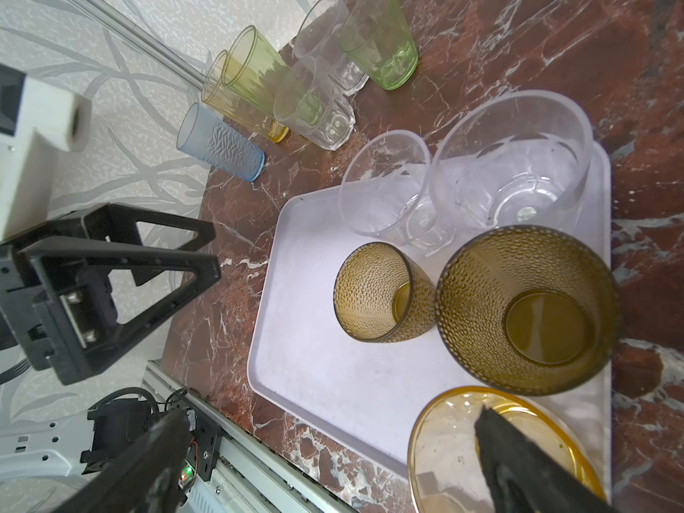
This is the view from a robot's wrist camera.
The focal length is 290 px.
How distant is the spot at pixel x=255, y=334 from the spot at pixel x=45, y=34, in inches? About 30 inches.
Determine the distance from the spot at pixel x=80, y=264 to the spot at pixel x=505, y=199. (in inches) About 11 inches.
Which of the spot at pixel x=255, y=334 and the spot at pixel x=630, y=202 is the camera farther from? The spot at pixel x=255, y=334.
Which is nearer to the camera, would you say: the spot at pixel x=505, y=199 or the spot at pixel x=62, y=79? The spot at pixel x=505, y=199.
